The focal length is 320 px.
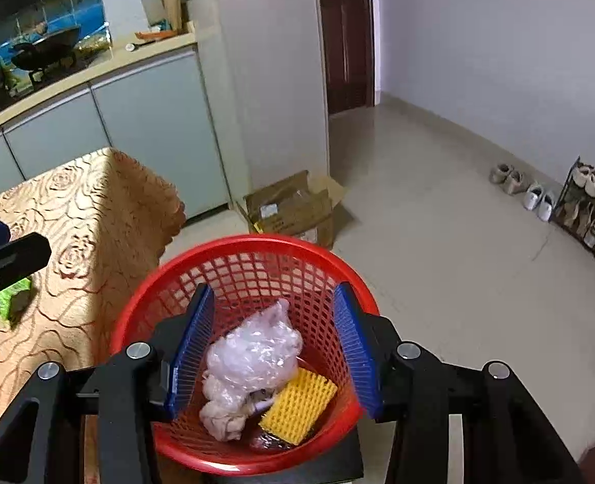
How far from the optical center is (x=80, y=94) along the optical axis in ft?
2.474

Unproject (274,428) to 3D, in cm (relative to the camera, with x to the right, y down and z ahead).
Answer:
(-1.9, 18.3, 26.9)

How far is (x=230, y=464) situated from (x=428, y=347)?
865 mm

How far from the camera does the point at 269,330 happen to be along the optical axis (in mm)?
281

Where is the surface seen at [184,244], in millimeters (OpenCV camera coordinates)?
(-471, 15, 1261)

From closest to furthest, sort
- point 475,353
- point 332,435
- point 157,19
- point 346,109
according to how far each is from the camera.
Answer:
point 332,435 → point 475,353 → point 157,19 → point 346,109

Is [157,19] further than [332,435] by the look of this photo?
Yes

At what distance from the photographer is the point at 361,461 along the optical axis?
0.949 feet

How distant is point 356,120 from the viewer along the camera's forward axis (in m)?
1.983

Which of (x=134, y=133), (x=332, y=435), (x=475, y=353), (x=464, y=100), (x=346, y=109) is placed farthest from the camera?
(x=346, y=109)

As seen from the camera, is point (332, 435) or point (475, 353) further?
point (475, 353)

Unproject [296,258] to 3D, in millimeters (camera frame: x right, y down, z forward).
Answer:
(-1, 15, 287)

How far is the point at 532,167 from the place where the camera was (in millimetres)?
1342

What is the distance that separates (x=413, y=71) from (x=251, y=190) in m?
1.526

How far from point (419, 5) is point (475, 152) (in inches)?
37.93

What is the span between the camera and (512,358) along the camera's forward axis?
2.575 feet

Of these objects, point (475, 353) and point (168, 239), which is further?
point (475, 353)

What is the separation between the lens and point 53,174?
0.422m

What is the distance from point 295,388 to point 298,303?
88 millimetres

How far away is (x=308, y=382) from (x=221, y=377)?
8.6 centimetres

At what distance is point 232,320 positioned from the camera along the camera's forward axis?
340 mm

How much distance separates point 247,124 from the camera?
0.878 metres

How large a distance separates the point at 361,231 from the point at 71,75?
1.214m
